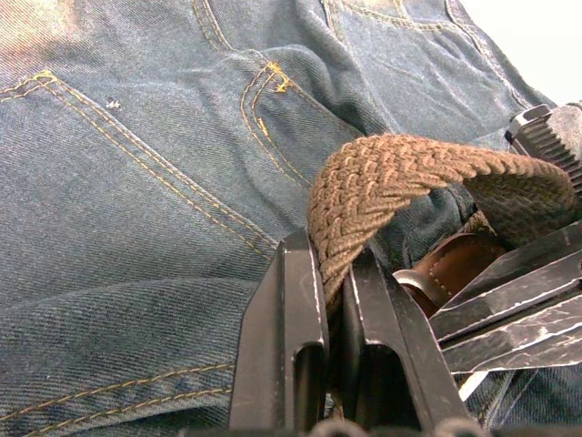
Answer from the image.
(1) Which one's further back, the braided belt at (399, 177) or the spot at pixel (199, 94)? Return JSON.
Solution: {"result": "spot at pixel (199, 94)"}
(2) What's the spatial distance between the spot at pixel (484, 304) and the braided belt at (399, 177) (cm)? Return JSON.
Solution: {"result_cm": 4.3}
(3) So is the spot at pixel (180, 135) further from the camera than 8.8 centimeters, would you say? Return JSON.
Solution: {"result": true}
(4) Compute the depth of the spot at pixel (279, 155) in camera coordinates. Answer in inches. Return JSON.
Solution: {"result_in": 7.1}
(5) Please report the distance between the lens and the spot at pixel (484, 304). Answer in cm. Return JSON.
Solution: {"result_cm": 8.8}
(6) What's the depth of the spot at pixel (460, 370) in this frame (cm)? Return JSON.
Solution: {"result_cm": 8.7}
